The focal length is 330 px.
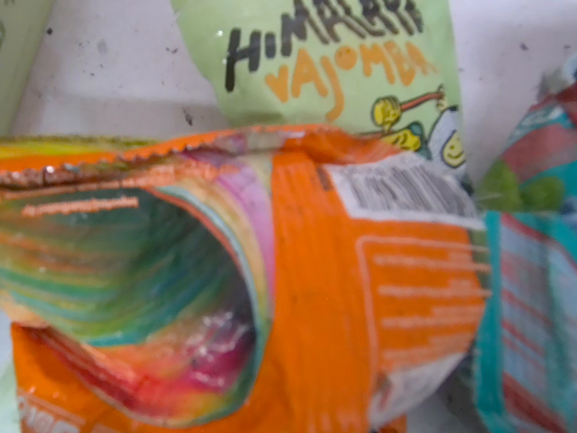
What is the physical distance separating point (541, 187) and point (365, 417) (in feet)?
0.246

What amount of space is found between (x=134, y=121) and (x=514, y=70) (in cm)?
14.1

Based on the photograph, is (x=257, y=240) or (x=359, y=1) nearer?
(x=257, y=240)

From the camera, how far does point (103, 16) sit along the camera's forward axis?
114 mm

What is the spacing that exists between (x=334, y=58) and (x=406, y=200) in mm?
43

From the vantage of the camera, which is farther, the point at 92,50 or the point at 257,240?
the point at 92,50

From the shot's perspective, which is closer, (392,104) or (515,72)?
(392,104)

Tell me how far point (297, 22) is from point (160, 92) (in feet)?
0.170

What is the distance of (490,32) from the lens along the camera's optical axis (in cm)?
15.1

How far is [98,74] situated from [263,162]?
0.285 feet

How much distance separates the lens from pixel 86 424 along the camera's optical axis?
0.050 meters

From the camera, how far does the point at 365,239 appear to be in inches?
2.55

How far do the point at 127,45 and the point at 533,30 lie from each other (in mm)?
152

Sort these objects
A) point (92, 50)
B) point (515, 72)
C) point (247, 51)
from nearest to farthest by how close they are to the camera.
1. point (247, 51)
2. point (92, 50)
3. point (515, 72)

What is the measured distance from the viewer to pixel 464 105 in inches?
5.58

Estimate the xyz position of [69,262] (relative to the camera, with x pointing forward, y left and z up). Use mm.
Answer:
(49, 38, -7)

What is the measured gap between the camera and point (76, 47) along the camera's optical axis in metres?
0.109

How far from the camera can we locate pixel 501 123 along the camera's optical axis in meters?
0.144

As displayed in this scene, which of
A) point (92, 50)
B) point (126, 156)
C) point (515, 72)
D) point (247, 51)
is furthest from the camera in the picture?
point (515, 72)

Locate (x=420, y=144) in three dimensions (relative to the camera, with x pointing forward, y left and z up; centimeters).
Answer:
(10.6, -3.5, 1.8)

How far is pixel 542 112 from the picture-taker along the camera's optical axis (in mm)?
109

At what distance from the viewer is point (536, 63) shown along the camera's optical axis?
15.3cm

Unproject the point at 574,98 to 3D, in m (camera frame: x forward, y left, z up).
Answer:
(0.104, -0.068, 0.027)
